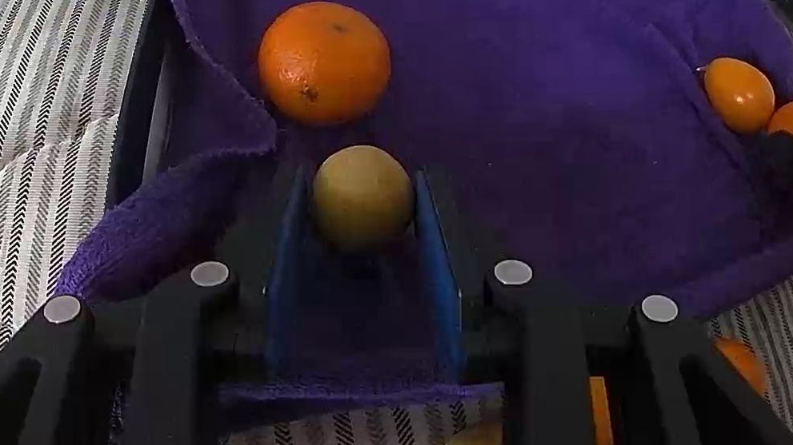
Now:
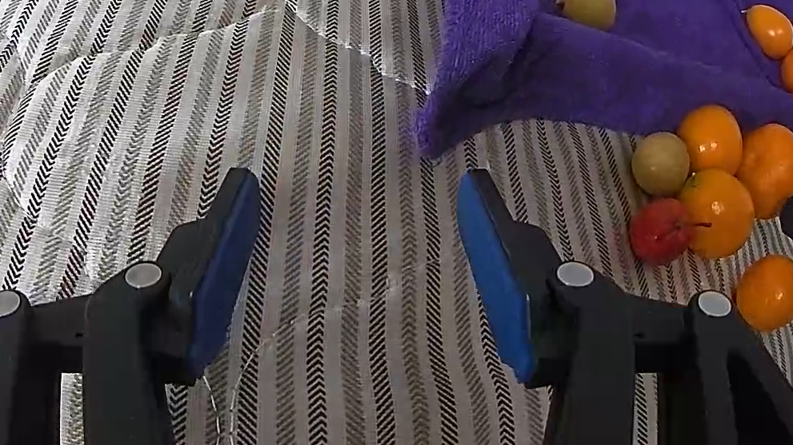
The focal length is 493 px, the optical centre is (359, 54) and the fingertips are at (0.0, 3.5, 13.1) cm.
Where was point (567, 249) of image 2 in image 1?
out of view
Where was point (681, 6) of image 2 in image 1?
[593, 94]
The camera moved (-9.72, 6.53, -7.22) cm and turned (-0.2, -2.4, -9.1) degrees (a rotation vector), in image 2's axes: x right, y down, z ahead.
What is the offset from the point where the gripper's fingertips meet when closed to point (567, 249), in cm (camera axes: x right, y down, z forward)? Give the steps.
Match in image 1: out of view, so can't triangulate
Estimated depth ~ 13.9 cm
Right of the camera ~ 6.7 cm
Down from the camera ~ 6.3 cm
Offset = (right, down, depth) - fingertips = (6.7, 6.3, 13.9) - (0.0, 3.5, 13.1) = (6.7, 2.8, 0.8) cm
Between the fingers? no
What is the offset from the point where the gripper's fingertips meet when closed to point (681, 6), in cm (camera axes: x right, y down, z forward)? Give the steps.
Match in image 1: (593, 94)
Lens distortion: too large to triangulate
Estimated depth ~ 25.7 cm
Right of the camera ~ 20.0 cm
Down from the camera ~ -3.0 cm
Offset = (right, down, depth) - fingertips = (20.0, -3.0, 25.7) - (0.0, 3.5, 13.1) = (20.0, -6.5, 12.6) cm
Between the fingers? no
